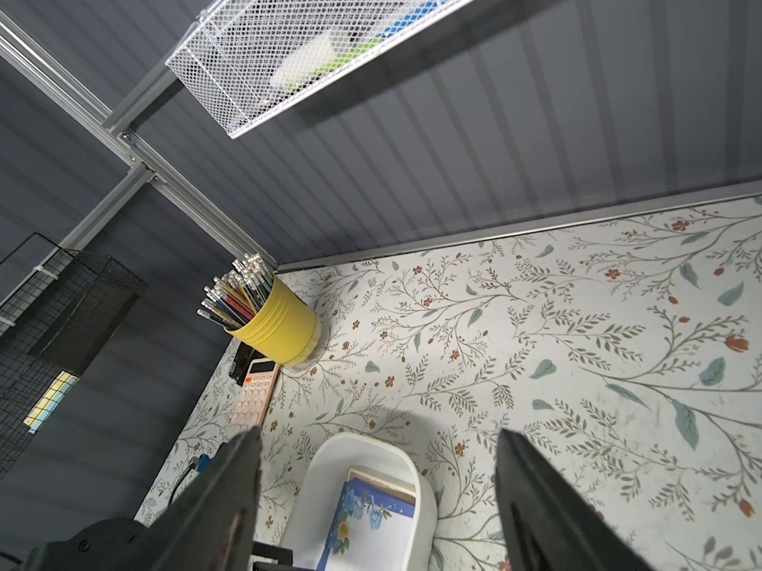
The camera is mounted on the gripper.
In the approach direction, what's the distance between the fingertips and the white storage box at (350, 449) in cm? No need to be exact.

22

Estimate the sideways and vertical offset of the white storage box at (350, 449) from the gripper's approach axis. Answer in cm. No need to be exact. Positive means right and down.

-4, 31

